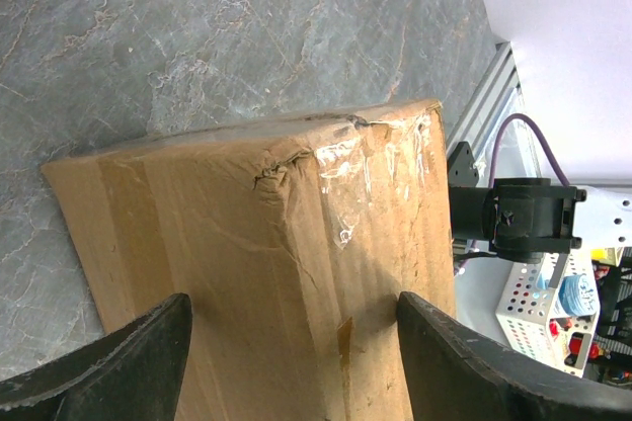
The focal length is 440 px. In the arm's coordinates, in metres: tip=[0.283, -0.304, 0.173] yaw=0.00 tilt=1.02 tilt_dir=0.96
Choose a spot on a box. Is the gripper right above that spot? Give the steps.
Box: at (273, 217)
Going straight down, the gripper lands at: (292, 298)
Gap right in the image ≈ -0.028 m
Gap up in the image ≈ 0.029 m
Image right, in the arm's axes = (cos(yaw), sin(yaw)) = (cos(0.00), sin(0.00)) = (1.000, 0.000)
Image up, in the arm's axes = (-sin(yaw), cos(yaw)) = (0.000, 1.000)
Move = gap right × image right + gap up × image up = -0.028 × (1.000, 0.000) + 0.029 × (0.000, 1.000) = (-0.028, 0.029) m
Target = tip + move = (0.283, -0.304) + (-0.028, 0.029) = (0.255, -0.275) m
Length of the move = √((-0.028)² + 0.029²) = 0.040 m
Lined up (within 0.02 m)? 0.040 ≥ 0.02, so no
